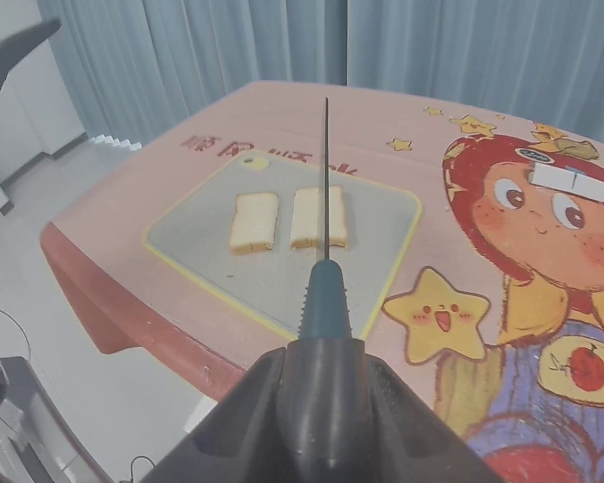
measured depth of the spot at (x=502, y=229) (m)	0.243
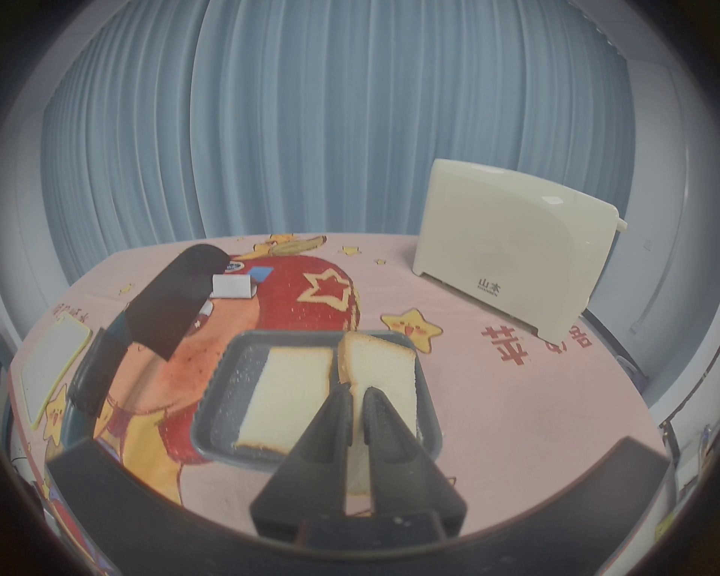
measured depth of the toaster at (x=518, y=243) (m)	0.163
